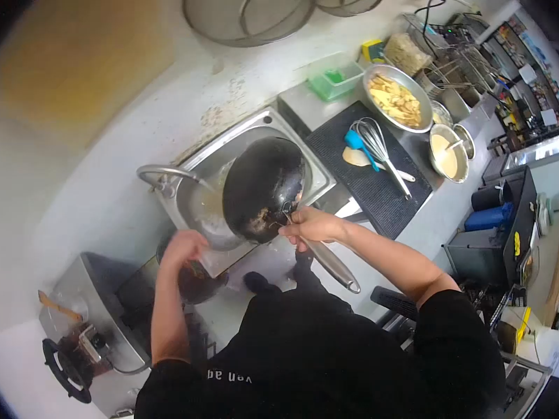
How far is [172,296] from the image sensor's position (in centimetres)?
37.7

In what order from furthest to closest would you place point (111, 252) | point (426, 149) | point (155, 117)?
1. point (426, 149)
2. point (111, 252)
3. point (155, 117)

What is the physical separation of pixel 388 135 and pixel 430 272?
0.543 m

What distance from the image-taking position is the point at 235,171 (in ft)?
1.700

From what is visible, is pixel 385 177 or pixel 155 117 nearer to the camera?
pixel 155 117

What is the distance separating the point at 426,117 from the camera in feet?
2.038

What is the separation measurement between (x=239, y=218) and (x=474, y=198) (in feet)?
7.856

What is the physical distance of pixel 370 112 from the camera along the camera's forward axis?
0.665 metres

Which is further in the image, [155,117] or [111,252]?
[111,252]

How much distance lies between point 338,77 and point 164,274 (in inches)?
32.68

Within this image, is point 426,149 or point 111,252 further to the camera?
point 426,149

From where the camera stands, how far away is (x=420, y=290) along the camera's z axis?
0.276 m

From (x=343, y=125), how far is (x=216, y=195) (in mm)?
493

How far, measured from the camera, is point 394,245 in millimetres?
323

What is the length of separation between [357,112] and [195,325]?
1303mm

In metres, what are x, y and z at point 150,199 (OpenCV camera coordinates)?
(-0.448, -0.041, 0.650)

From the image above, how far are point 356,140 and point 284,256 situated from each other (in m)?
0.944

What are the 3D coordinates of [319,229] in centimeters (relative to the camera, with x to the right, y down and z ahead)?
(6.9, 3.5, 37.2)

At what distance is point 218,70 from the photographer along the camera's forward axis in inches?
15.19

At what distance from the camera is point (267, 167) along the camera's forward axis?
0.449 metres

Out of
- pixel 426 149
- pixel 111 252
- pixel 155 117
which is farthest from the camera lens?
pixel 426 149

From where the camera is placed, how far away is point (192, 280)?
1027 millimetres

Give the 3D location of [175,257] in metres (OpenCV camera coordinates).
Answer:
(-0.221, 0.100, 0.410)
